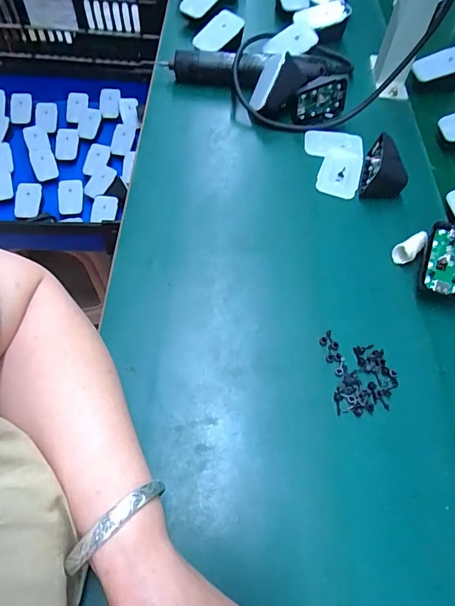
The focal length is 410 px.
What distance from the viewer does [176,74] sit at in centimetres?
53.1

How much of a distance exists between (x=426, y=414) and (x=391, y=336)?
0.072m

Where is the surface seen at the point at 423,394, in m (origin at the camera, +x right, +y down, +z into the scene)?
(0.164, 0.076, 0.344)

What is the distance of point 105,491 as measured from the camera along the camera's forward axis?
0.220 metres

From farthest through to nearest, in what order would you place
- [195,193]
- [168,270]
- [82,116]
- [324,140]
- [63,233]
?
[82,116]
[63,233]
[324,140]
[195,193]
[168,270]

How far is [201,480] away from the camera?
0.305m

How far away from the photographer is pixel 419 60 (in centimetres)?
55.0

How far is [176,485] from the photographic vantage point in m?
0.301

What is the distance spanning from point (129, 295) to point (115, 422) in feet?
0.508

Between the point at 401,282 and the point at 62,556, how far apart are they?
350mm

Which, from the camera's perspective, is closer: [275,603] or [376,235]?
[275,603]

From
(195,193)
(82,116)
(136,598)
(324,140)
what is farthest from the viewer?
(82,116)

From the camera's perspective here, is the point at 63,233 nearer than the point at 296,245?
No

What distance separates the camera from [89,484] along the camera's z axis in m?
0.222

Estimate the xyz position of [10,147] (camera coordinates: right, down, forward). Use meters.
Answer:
(-0.450, -0.323, 0.852)

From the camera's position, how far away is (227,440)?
12.62 inches

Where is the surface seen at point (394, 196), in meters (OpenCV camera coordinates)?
(0.182, -0.116, 0.448)

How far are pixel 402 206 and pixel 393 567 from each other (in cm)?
34.0

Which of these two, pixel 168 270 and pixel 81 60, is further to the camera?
pixel 81 60

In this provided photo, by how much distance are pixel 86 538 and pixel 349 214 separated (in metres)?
0.378

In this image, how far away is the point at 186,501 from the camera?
297 millimetres

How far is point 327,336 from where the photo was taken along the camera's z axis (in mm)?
366

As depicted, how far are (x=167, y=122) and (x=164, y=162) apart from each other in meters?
0.073
